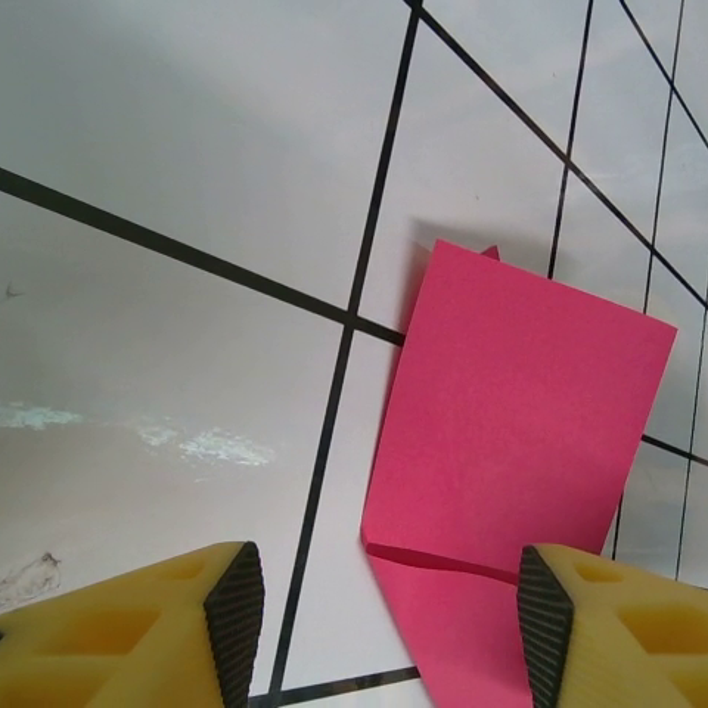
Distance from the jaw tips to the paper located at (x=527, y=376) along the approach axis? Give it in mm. 97 mm
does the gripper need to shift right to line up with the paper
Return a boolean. True
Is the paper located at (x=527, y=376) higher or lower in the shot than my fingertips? Higher
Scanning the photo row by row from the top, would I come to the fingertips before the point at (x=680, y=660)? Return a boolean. True
